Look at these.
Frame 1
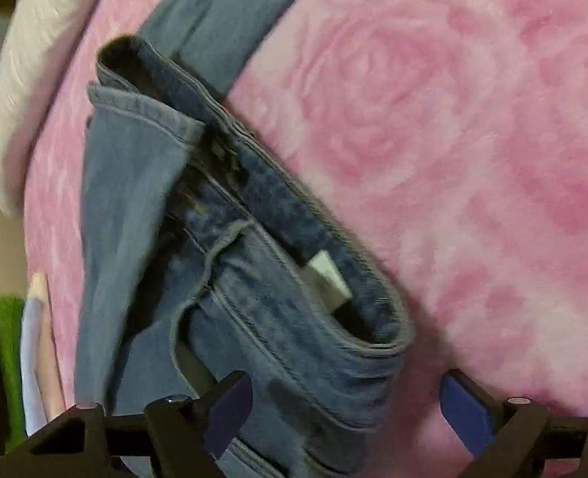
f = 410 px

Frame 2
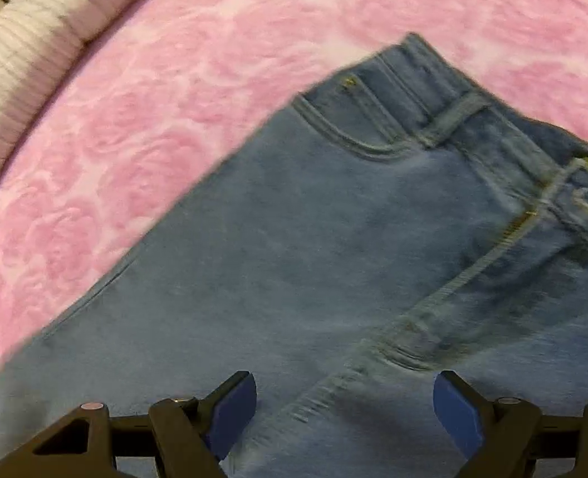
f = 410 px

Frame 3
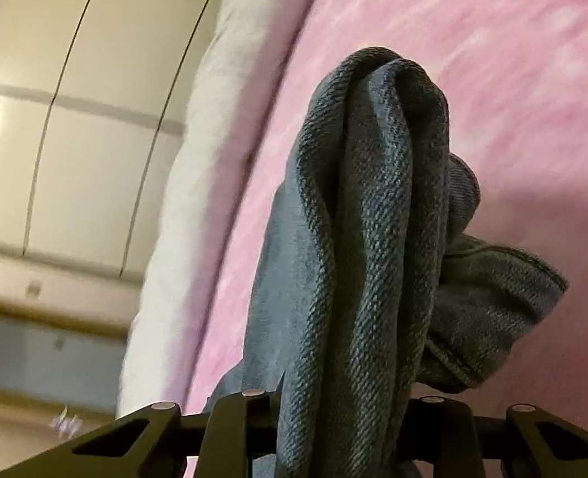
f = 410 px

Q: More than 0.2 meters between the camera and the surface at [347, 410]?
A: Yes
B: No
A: B: No
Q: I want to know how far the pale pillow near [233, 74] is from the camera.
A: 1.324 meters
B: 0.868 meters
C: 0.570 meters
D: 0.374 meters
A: B: 0.868 meters
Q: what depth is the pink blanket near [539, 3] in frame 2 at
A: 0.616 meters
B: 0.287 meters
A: B: 0.287 meters
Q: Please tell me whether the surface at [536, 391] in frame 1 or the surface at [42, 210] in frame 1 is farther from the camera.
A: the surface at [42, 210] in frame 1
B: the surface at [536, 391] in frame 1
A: A: the surface at [42, 210] in frame 1
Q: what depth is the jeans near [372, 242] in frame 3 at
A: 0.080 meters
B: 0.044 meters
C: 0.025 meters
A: A: 0.080 meters
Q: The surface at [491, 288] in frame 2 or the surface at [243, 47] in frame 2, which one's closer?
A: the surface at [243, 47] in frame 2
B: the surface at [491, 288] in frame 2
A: B: the surface at [491, 288] in frame 2
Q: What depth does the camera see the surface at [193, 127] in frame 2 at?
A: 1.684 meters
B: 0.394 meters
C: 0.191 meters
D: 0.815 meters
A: B: 0.394 meters
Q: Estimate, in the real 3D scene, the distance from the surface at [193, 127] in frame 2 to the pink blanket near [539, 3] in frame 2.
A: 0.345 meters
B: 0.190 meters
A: A: 0.345 meters
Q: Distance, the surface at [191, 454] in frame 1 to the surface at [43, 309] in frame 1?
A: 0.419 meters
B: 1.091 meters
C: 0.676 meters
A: C: 0.676 meters
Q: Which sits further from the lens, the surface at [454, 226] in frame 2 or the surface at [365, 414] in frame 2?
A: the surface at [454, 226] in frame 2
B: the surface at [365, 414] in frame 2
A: A: the surface at [454, 226] in frame 2
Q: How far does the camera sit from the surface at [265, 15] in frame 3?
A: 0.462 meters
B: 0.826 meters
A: B: 0.826 meters
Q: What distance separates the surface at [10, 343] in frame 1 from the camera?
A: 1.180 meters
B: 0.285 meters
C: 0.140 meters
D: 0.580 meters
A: D: 0.580 meters
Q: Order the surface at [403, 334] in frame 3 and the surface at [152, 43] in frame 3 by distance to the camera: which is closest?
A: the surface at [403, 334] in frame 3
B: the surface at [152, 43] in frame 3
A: A: the surface at [403, 334] in frame 3
